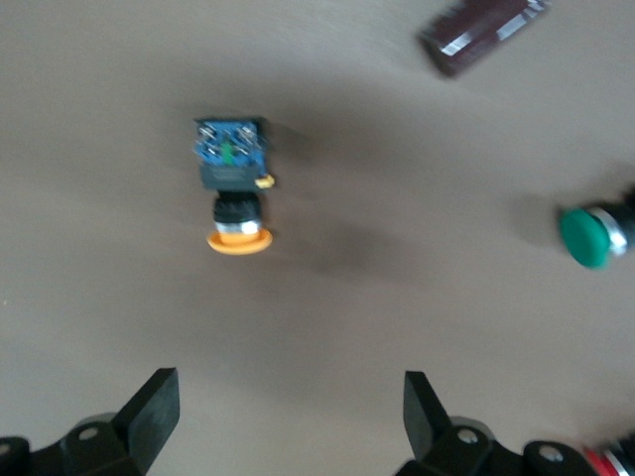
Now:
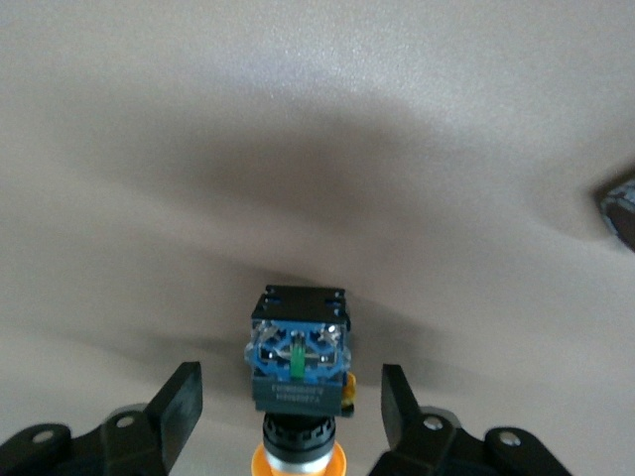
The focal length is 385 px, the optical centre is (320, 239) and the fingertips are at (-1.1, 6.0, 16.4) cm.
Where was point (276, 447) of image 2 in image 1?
[220, 216]
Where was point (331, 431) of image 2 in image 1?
[257, 206]
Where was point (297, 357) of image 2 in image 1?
[226, 150]
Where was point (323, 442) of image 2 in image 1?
[251, 212]
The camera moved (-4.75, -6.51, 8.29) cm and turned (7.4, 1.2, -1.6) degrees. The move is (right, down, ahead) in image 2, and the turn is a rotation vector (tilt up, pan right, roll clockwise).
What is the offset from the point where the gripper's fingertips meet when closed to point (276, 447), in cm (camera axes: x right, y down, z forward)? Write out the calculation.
Same point in image 1: (220, 216)
Lens distortion: small
Without the rotation = (220, 216) rotated by (-7.4, -1.2, 1.6) degrees = (211, 263)
Disparity in y = 263 − 447 = -184 px
Pixels from centre = 263 − 239 = 24 px
Depth = (focal length × move down − pixels from centre × move ahead) / disparity = (385 × (-6.51) − 24 × 8.29) / (-184) = (-2506.35 − 198.96) / (-184) = -2705.31 / (-184) = 14.7 cm
Right of the camera = (x − centre x) × depth / focal length = (276 − 320) × 14.7 / 385 = -1.7 cm
Down from the camera = (y − centre y) × depth / focal length = (447 − 239) × 14.7 / 385 = 7.9 cm
From the fingertips = (right, down, depth) − fingertips = (-1.7, 7.9, 14.7) − (-1.1, 6.0, 16.4) = (-0.6, 1.9, -1.7) cm
Would the fingertips close on that exact spot? no
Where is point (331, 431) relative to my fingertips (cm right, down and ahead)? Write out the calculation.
Same point in image 1: (257, 206)
Lens distortion: small
Without the rotation = (257, 206) rotated by (-7.4, -1.2, 1.6) degrees = (249, 254)
Disparity in y = 254 − 431 = -177 px
Pixels from centre = 254 − 239 = 15 px
Depth = (focal length × move down − pixels from centre × move ahead) / disparity = (385 × (-6.51) − 15 × 8.29) / (-177) = (-2506.35 − 124.35) / (-177) = -2630.7 / (-177) = 14.9 cm
Right of the camera = (x − centre x) × depth / focal length = (331 − 320) × 14.9 / 385 = 0.4 cm
Down from the camera = (y − centre y) × depth / focal length = (431 − 239) × 14.9 / 385 = 7.4 cm
From the fingertips = (right, down, depth) − fingertips = (0.4, 7.4, 14.9) − (-1.1, 6.0, 16.4) = (1.5, 1.4, -1.5) cm
Would the fingertips close on that exact spot? maybe
